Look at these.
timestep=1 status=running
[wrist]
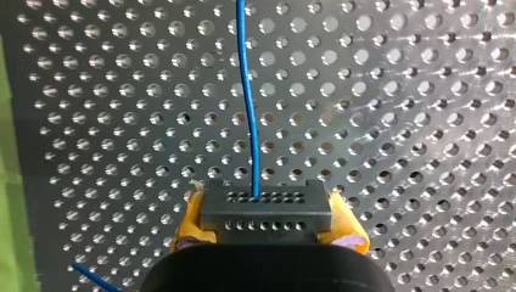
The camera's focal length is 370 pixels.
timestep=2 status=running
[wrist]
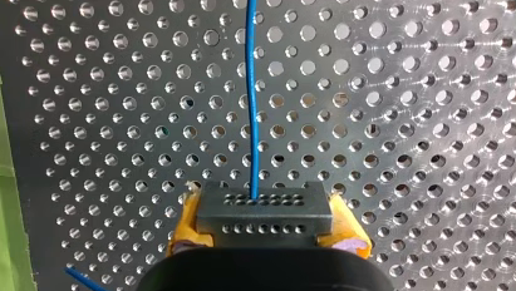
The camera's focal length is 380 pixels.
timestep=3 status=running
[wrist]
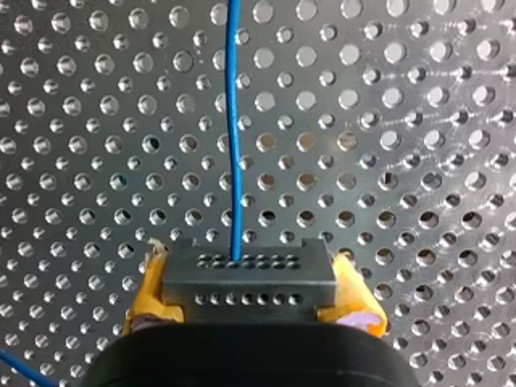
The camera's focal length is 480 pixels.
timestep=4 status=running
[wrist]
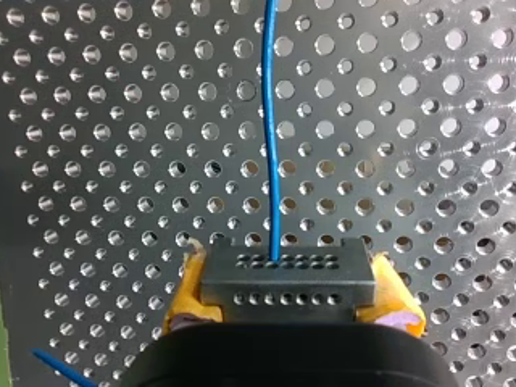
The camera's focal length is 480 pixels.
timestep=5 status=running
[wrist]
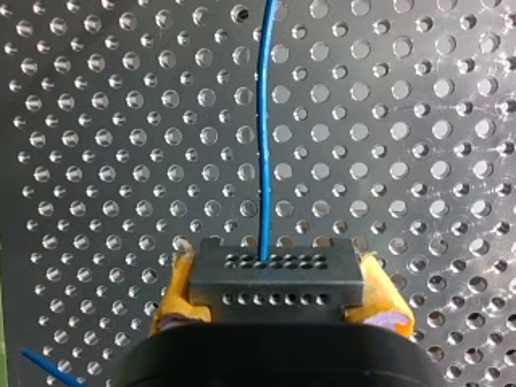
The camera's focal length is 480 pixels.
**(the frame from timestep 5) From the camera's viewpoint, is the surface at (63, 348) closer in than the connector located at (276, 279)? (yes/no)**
no

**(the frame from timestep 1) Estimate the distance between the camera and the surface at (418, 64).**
about 229 mm

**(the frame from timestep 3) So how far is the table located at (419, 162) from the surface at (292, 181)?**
about 62 mm

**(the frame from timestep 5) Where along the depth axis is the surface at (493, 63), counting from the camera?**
about 233 mm

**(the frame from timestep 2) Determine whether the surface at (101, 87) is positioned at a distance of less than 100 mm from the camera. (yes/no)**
no

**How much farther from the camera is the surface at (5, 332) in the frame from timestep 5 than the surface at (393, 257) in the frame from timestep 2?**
45 mm

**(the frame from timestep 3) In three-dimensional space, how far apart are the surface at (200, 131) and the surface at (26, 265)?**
about 133 mm

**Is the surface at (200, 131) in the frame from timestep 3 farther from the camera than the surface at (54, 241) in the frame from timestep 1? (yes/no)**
no

